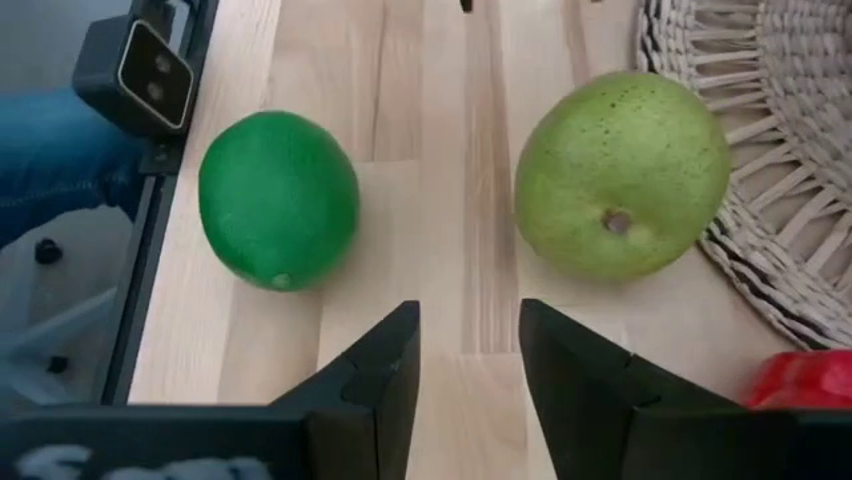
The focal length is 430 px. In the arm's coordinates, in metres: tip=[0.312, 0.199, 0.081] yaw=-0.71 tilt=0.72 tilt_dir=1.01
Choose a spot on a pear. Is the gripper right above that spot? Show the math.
Pear: at (619, 174)
Where the gripper would land: (478, 352)
Offset right in the picture ≈ 0.051 m
Offset up in the picture ≈ 0.051 m
Picture right, in the arm's axes = (cos(yaw), sin(yaw)) = (cos(-0.71), sin(-0.71)) = (0.758, -0.652)
Picture up, in the arm's axes = (-sin(yaw), cos(yaw)) = (0.652, 0.758)
Move = offset right × picture right + offset up × picture up = 0.051 × (0.758, -0.652) + 0.051 × (0.652, 0.758) = (0.072, 0.005) m
Target = tip + move = (0.312, 0.199) + (0.072, 0.005) = (0.384, 0.204) m
Length of the move = √(0.072² + 0.005²) = 0.072 m
Lined up (within 0.02 m)? 0.072 ≥ 0.02, so no
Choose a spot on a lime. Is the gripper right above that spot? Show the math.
Lime: at (280, 200)
Where the gripper would land: (478, 352)
Offset right in the picture ≈ -0.071 m
Offset up in the picture ≈ 0.050 m
Picture right, in the arm's axes = (cos(yaw), sin(yaw)) = (cos(-0.71), sin(-0.71)) = (0.758, -0.652)
Picture up, in the arm's axes = (-sin(yaw), cos(yaw)) = (0.652, 0.758)
Move = offset right × picture right + offset up × picture up = -0.071 × (0.758, -0.652) + 0.050 × (0.652, 0.758) = (-0.021, 0.084) m
Target = tip + move = (0.312, 0.199) + (-0.021, 0.084) = (0.291, 0.283) m
Length of the move = √((-0.021)² + 0.084²) = 0.087 m
Lined up (within 0.02 m)? 0.087 ≥ 0.02, so no
